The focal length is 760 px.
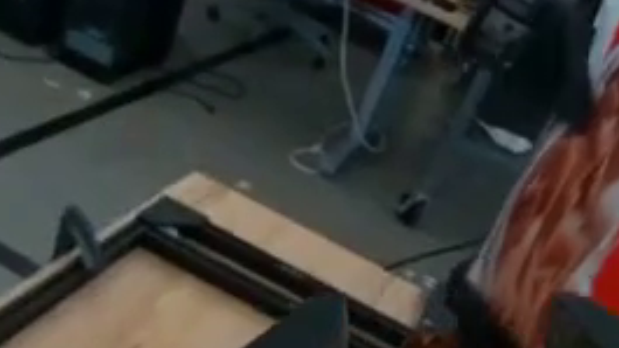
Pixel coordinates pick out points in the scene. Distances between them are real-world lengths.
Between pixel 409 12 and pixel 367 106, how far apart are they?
464mm

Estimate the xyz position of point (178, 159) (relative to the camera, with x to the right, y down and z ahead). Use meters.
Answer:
(-0.472, -0.049, 2.856)

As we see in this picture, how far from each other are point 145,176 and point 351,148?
37.93 inches

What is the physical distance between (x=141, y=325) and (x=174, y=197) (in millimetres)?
221

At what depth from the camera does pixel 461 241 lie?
2980 millimetres

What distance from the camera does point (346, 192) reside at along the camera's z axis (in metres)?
3.062

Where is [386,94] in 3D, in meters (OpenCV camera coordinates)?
(0.347, -0.348, 3.334)

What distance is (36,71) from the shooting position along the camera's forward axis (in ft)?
10.128

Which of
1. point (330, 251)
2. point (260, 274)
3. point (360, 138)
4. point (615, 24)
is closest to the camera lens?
point (615, 24)

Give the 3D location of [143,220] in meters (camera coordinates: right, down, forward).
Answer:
(-0.176, 0.051, 0.838)

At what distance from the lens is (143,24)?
3297 mm

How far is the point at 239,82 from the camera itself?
366.3 cm

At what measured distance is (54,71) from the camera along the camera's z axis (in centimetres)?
314.1

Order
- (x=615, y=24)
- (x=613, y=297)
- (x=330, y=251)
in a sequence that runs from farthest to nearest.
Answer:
(x=330, y=251) → (x=615, y=24) → (x=613, y=297)

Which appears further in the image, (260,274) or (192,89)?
(192,89)

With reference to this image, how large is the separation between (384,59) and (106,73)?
1158mm

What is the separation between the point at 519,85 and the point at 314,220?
2.342m

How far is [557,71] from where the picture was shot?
0.428 m

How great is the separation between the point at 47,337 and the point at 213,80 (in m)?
2.972

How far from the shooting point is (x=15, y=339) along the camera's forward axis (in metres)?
0.661

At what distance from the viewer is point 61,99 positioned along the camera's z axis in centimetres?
295.5

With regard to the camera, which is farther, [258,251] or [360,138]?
[360,138]

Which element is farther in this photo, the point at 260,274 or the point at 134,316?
the point at 260,274
